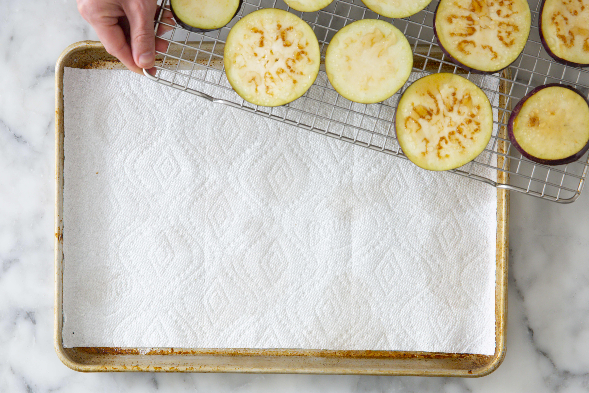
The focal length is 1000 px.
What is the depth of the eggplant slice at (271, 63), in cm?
96.5
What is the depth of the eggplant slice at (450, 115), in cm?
96.7
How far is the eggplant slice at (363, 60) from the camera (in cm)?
96.7
